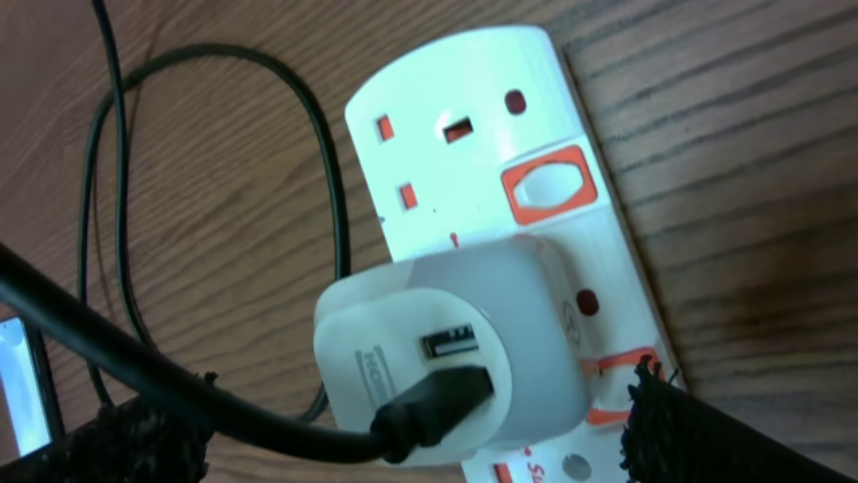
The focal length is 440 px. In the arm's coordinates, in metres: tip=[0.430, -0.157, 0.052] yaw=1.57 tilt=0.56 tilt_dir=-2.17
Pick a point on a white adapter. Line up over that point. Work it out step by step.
White adapter: pixel (463, 307)
Spot straight below the gripper: (426, 397)
Error right in the picture ≈ 0.009 m
Error up in the picture ≈ 0.021 m
Picture right, in the arm's axes = (cos(yaw), sin(yaw)) = (cos(1.57), sin(1.57)) = (0.001, 1.000)
Picture up, in the arm's axes = (-sin(yaw), cos(yaw)) = (-1.000, 0.001)
Move = error right × picture right + error up × picture up = 0.009 × (0.001, 1.000) + 0.021 × (-1.000, 0.001) = (-0.021, 0.009) m
New position = tip + move = (0.430, -0.157) + (-0.021, 0.009) = (0.409, -0.148) m
Distance to move = √((-0.021)² + 0.009²) = 0.023 m
Already lined up (within 0.02 m)? 0.023 ≥ 0.02, so no
